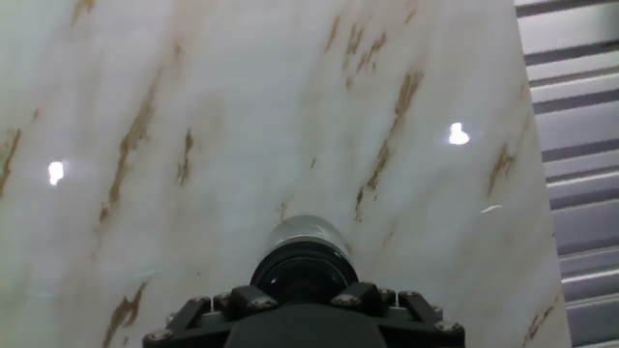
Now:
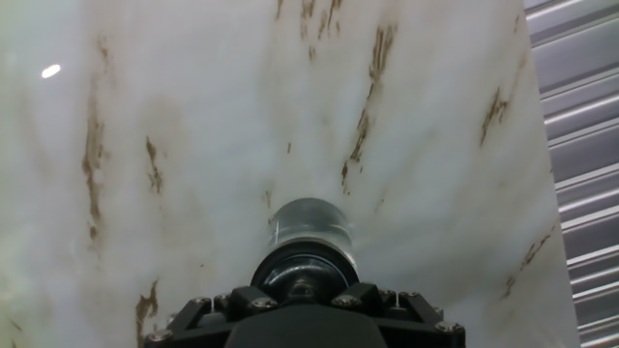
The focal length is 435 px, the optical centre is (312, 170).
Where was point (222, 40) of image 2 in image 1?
[277, 58]
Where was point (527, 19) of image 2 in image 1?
[531, 90]
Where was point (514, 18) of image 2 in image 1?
[519, 86]
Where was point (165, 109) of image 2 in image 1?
[213, 107]
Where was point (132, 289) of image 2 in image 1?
[119, 288]
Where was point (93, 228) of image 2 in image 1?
[105, 210]
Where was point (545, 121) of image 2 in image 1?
[547, 184]
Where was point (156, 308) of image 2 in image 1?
[134, 317]
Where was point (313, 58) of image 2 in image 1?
[350, 87]
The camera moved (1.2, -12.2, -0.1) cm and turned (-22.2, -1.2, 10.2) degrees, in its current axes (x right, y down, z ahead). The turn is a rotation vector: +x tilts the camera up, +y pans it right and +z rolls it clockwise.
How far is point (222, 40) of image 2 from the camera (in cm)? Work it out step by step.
Same point in image 1: (277, 58)
Lens distortion: small
With the camera's turn undone = (277, 58) rotated by (22.2, 1.2, -10.2) degrees = (240, -142)
Parallax in y = -142 - 40 = -182 px
Pixels from centre = -142 - 170 = -312 px
Depth = (focal length × move down - pixels from centre × move ahead) / parallax = (435 × (-12.2) - (-312) × (-0.1)) / (-182) = (-5307 - 31.2) / (-182) = -5338.2 / (-182) = 29.3 cm
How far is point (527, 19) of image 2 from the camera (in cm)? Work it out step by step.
Same point in image 1: (531, 90)
Lens distortion: small
With the camera's turn undone = (531, 90) rotated by (22.2, 1.2, -10.2) degrees = (548, -160)
Parallax in y = -160 - 19 = -179 px
Pixels from centre = -160 - 170 = -330 px
Depth = (focal length × move down - pixels from centre × move ahead) / parallax = (435 × (-12.2) - (-330) × (-0.1)) / (-179) = (-5307 - 33) / (-179) = -5340 / (-179) = 29.8 cm
